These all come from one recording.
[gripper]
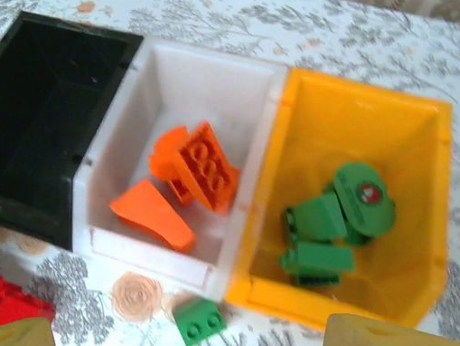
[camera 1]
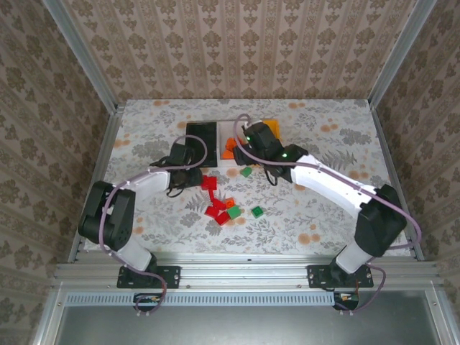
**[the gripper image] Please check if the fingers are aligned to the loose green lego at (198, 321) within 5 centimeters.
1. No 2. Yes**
1.

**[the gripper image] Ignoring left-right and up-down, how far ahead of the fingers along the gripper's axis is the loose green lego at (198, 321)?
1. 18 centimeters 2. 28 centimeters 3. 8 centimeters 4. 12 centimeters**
4.

